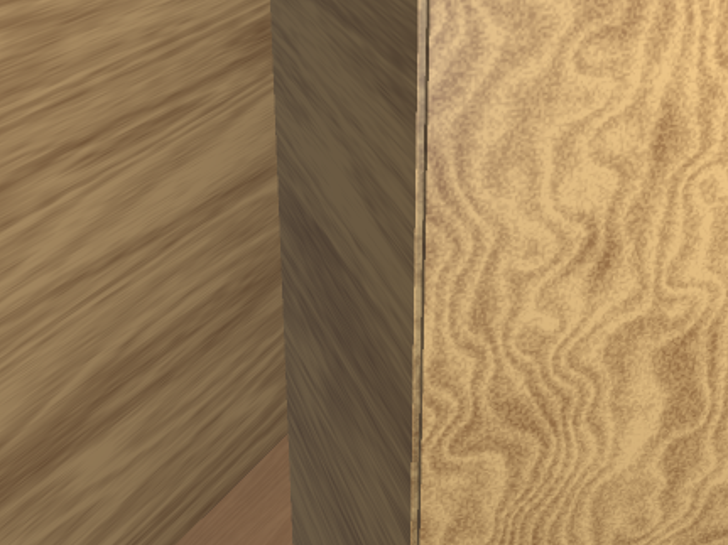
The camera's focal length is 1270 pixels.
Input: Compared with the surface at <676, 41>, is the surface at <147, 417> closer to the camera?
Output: No.
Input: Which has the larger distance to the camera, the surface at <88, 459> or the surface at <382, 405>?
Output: surface at <88, 459>
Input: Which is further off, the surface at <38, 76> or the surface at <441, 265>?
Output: surface at <38, 76>
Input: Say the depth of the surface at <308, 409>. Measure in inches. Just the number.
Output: 33.1
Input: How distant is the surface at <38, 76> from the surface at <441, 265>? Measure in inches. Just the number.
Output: 25.0
